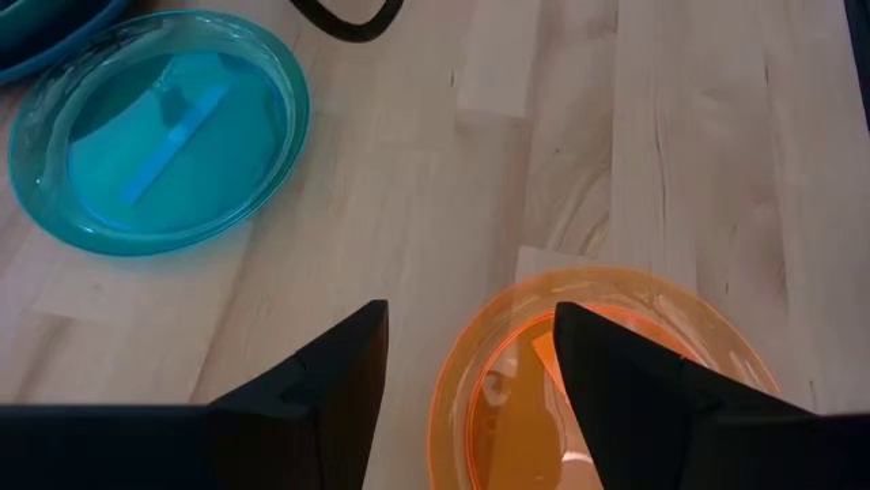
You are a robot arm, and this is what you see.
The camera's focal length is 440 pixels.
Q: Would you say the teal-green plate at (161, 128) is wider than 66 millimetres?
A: yes
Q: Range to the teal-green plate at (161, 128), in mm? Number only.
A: 245
